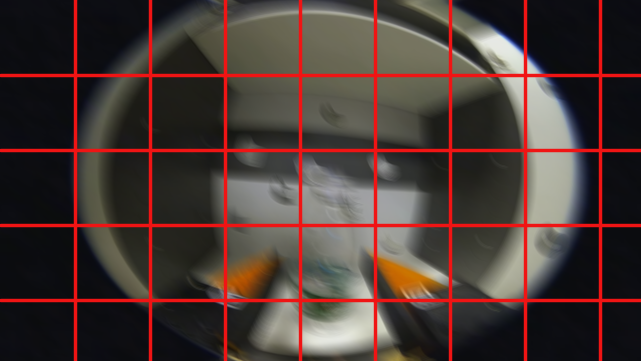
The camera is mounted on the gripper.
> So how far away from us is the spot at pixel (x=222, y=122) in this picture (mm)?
About 302 mm.
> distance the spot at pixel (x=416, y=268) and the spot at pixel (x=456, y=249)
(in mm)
About 115 mm.
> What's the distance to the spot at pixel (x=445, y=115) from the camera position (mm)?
About 292 mm.
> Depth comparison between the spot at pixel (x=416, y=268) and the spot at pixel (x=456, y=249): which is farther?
The spot at pixel (x=416, y=268).
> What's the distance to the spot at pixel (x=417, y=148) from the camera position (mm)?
About 370 mm.
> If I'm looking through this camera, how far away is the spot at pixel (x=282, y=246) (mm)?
About 334 mm.
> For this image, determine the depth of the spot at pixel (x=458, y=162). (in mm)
About 264 mm.
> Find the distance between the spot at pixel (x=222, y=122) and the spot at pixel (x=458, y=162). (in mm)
About 510 mm.
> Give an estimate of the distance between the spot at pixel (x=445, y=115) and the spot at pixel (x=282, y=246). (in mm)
About 509 mm.
